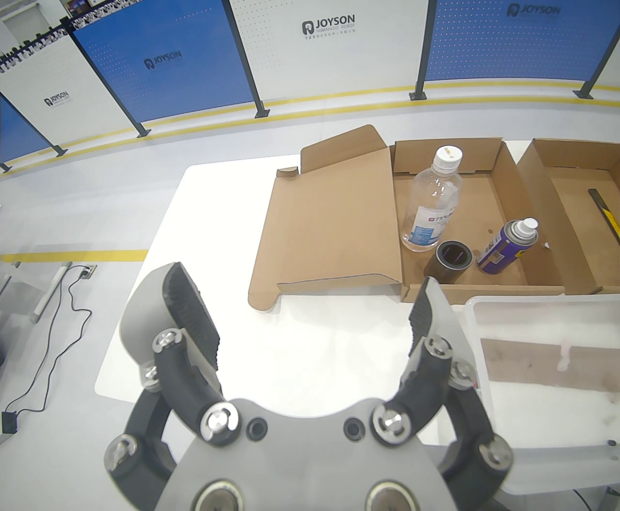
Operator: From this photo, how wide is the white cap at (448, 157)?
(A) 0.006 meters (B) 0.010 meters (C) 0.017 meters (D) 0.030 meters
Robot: (D) 0.030 meters
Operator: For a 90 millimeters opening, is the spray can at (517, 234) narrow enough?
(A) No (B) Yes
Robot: (B) Yes
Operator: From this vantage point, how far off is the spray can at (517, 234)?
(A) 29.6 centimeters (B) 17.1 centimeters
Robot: (A) 29.6 centimeters
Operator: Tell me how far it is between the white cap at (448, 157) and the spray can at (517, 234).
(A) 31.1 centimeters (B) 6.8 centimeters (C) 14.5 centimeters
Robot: (C) 14.5 centimeters
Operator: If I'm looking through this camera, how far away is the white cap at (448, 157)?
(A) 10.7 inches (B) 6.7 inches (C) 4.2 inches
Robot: (A) 10.7 inches
